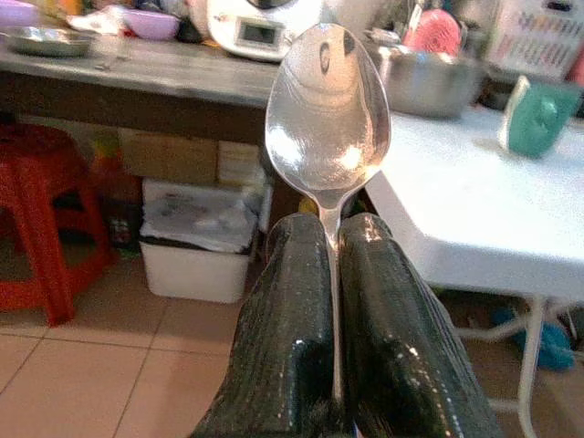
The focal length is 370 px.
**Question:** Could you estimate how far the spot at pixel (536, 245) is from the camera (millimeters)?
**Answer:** 279 millimeters

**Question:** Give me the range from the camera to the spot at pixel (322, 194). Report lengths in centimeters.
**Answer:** 11.9 centimeters

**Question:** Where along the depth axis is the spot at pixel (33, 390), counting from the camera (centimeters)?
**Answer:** 86.0 centimeters

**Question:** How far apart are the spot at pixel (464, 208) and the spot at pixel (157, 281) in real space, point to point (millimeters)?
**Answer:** 1002 millimeters

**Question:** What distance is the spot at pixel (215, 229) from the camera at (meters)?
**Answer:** 1.047 meters

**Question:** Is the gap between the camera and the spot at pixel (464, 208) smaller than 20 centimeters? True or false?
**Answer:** false

